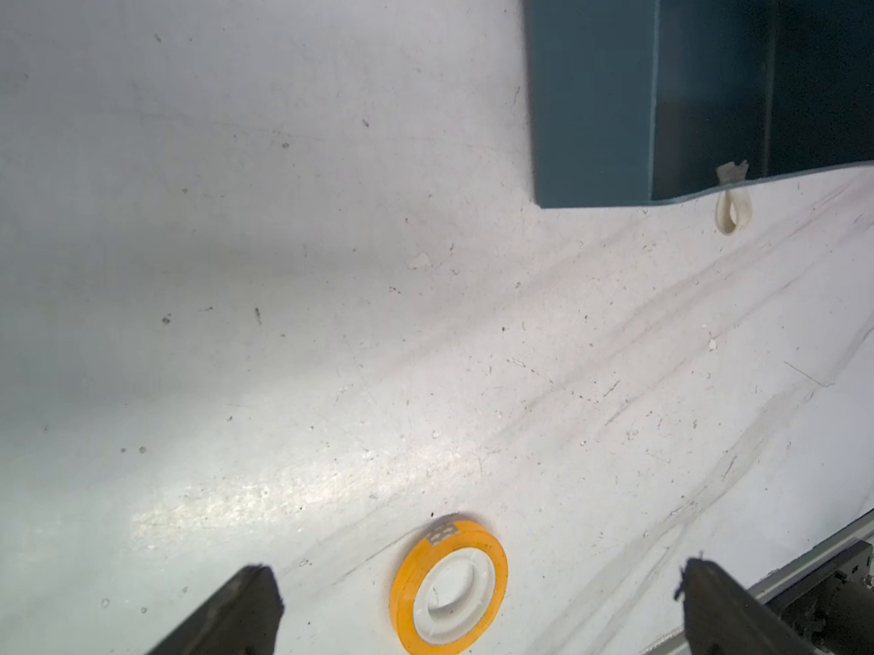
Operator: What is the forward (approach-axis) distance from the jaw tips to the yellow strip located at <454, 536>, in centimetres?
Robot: 7.2
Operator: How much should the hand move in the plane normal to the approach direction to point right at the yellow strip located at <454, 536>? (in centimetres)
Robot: 0.3 left; 7.5 down
